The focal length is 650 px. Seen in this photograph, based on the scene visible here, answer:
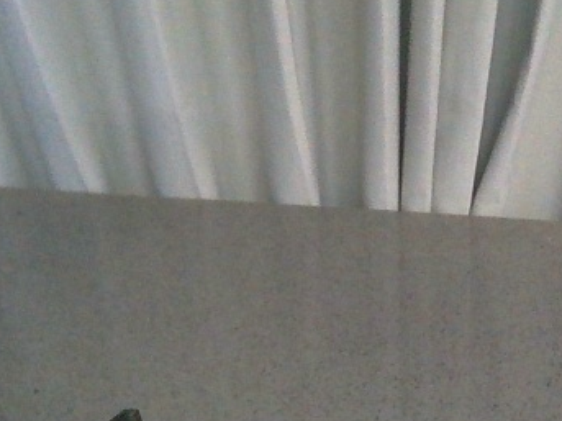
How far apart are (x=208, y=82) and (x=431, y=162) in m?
0.252

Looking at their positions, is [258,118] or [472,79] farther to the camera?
[258,118]

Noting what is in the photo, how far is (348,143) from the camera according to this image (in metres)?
0.696

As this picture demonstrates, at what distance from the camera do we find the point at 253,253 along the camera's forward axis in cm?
63.5

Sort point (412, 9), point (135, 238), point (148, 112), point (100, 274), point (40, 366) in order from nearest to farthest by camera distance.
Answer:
point (40, 366)
point (412, 9)
point (100, 274)
point (135, 238)
point (148, 112)

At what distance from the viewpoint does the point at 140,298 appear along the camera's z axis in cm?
58.0

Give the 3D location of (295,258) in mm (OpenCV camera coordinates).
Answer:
(15, 45, 617)

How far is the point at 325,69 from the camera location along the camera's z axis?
0.671 metres

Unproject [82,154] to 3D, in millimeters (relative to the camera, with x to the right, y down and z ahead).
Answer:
(-224, -61, 793)

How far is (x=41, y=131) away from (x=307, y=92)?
0.311 meters

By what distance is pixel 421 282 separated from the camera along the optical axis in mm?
555

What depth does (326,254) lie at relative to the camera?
617mm

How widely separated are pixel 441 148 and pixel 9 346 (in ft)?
1.387

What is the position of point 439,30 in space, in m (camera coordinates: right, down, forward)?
(0.140, -0.158, 0.580)

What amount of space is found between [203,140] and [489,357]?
42.0 centimetres

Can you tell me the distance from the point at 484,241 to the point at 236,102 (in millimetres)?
299

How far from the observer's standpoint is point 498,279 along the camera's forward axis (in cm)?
54.7

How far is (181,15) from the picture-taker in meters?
0.687

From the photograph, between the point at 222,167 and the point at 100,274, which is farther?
the point at 222,167

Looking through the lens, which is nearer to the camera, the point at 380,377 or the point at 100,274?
the point at 380,377

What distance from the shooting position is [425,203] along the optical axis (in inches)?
26.69

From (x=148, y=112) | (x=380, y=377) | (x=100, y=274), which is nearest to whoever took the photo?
(x=380, y=377)

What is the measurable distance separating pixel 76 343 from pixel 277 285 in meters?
0.170
